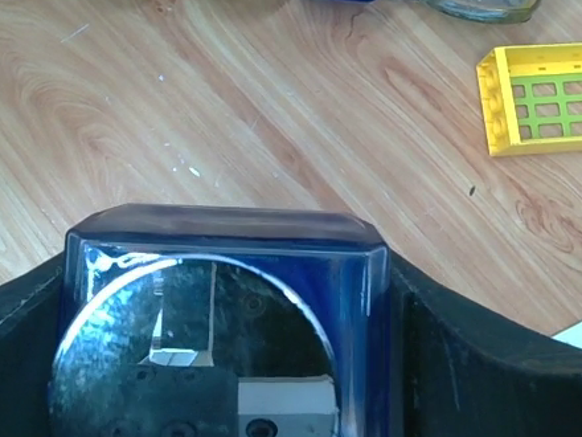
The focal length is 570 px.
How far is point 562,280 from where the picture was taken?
0.38m

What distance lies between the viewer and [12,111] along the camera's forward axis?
377 mm

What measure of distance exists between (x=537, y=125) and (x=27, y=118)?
0.35 meters

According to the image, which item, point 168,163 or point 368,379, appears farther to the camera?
point 168,163

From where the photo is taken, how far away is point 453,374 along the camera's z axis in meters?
0.08

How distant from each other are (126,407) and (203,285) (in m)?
0.02

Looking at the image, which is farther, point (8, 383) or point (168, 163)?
point (168, 163)

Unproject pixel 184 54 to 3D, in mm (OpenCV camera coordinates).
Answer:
(-75, -114, 386)

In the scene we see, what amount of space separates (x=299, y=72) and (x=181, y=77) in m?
0.08

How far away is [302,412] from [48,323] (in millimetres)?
47

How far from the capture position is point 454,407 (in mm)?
77

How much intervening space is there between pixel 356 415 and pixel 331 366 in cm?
1.2

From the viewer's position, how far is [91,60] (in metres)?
0.38

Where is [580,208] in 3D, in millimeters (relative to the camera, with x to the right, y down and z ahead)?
(190, -7, 384)

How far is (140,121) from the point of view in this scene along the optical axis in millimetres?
380

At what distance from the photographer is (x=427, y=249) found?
378mm

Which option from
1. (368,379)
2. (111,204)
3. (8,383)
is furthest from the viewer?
(111,204)

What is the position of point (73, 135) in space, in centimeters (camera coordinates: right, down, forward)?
(-14.9, -5.7, 37.7)

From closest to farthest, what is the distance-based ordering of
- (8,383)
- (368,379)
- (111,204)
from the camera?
(8,383), (368,379), (111,204)

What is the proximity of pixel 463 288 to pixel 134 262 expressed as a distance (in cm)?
31.3

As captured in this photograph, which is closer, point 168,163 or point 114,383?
point 114,383

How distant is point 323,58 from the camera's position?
1.275ft

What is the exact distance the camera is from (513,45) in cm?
39.4
